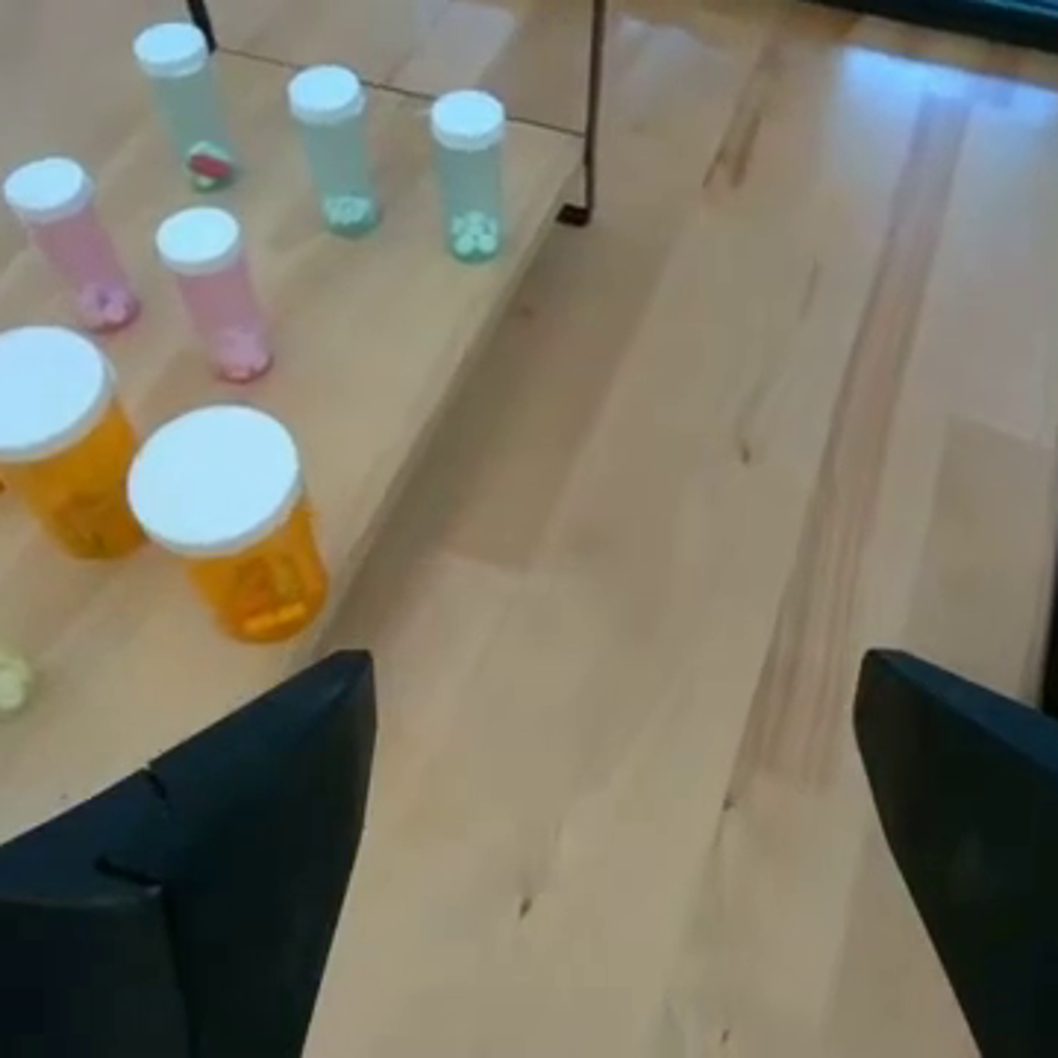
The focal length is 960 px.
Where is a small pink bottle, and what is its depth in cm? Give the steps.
Position in the image: (198, 236)
Opposite edges: (189, 209), (245, 379)
Span in pixels = sqrt((245 - 189)**2 + (379 - 209)**2) = 179 px
True span ~ 6.3 cm
Distance from the camera = focal length * true span / span in pixels = 960 * 6.3 / 179 = 33.8 cm
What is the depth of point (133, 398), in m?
0.35
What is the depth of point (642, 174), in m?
0.49
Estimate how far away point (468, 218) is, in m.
0.37
